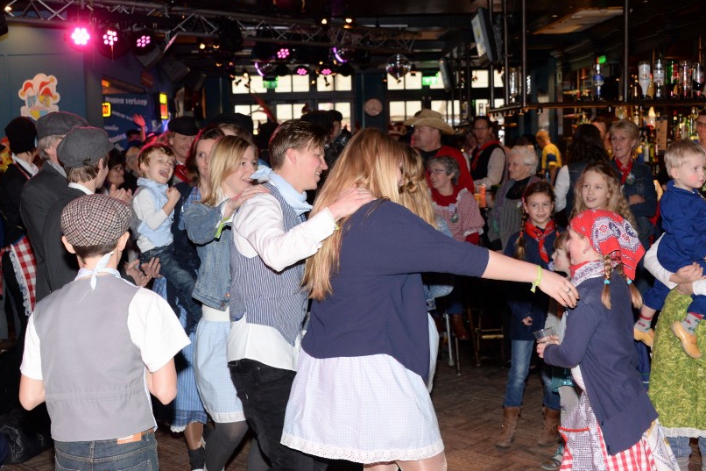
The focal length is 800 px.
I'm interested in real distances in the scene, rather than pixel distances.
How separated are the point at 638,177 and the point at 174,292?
3.29m

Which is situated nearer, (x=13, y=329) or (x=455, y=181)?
(x=455, y=181)

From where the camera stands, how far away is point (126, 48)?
11.8 metres

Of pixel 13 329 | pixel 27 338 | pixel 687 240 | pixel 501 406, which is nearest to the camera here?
pixel 27 338

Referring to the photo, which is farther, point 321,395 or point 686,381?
point 686,381

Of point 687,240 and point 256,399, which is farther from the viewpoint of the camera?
point 687,240

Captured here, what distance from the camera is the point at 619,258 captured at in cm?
300

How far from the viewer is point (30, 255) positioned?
5439mm

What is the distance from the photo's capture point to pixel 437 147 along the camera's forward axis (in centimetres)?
658

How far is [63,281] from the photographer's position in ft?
10.9

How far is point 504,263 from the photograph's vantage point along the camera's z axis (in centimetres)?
245

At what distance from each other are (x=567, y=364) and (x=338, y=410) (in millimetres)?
899

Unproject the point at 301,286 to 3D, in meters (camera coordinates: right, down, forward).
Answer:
(-0.18, 0.18, 2.79)

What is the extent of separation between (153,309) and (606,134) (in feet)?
32.0

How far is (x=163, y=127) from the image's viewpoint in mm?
17053

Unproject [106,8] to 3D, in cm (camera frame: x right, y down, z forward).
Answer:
(-311, -286, 1001)

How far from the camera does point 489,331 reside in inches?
248

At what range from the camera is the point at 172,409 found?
168 inches

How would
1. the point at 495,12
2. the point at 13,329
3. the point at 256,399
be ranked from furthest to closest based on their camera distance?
the point at 495,12 → the point at 13,329 → the point at 256,399

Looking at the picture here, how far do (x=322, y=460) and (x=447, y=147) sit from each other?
12.8 feet

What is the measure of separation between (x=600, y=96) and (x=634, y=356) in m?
4.30

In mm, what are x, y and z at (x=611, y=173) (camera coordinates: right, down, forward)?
(1244, -300, 3899)

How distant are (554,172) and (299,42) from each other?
553 centimetres
